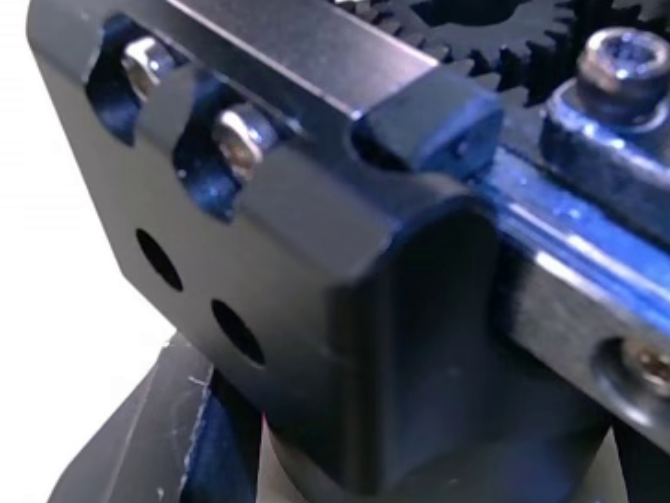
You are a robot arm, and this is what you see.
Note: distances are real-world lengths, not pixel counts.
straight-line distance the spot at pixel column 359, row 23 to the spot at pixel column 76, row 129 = 2.4cm
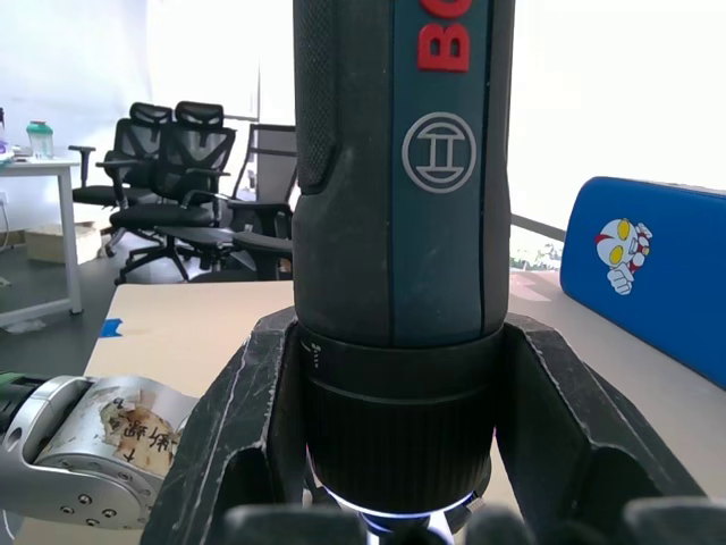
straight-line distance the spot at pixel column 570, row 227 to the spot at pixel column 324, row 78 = 70.0cm
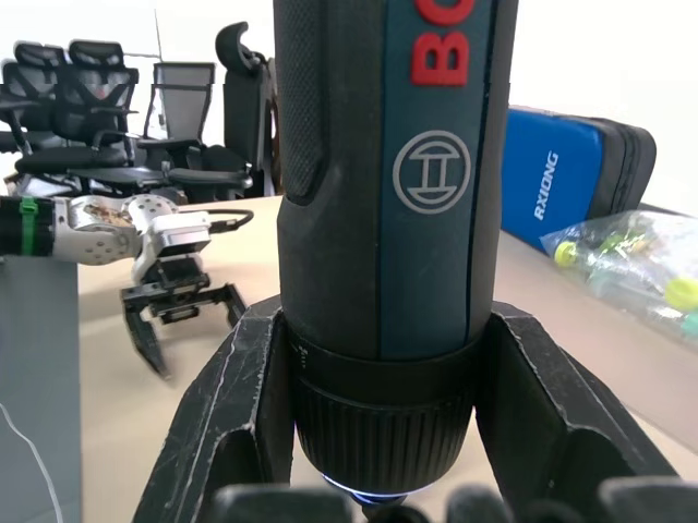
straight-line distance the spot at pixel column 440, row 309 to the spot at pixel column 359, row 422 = 2.4cm
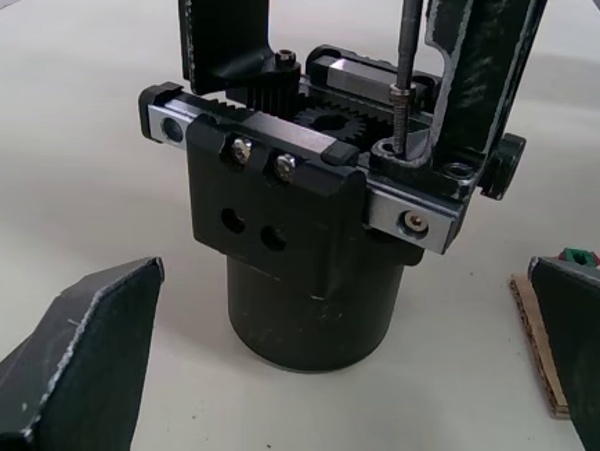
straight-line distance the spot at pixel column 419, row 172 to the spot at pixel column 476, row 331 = 7.4cm
